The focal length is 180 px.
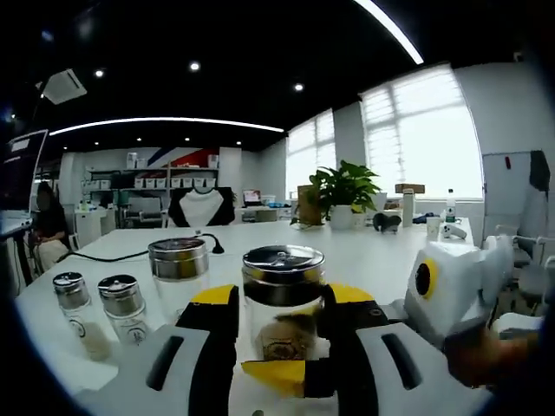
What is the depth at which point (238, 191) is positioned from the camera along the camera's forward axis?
525.7 centimetres

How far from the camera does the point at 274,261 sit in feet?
0.34

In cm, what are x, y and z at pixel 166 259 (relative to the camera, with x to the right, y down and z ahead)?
(-8.6, 4.0, 11.1)

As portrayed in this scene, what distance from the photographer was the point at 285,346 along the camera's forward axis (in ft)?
0.30

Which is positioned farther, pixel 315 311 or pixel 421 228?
pixel 421 228

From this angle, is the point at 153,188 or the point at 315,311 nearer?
the point at 315,311

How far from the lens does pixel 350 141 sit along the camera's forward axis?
272.5 cm

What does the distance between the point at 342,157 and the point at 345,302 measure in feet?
10.25

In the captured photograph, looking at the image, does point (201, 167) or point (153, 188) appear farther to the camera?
point (201, 167)

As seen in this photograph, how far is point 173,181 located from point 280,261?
5.21 m

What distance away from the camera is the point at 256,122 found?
13.720 feet

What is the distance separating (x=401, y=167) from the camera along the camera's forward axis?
2015 millimetres

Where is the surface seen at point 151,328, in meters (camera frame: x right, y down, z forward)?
(-0.166, 0.155, 0.143)

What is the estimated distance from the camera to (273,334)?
3.60 inches

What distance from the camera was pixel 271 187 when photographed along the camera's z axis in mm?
5225

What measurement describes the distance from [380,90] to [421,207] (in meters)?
1.85

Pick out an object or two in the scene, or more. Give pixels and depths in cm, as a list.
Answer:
- jar [283,303]: 8.8 cm

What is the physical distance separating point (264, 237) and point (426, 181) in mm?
2104
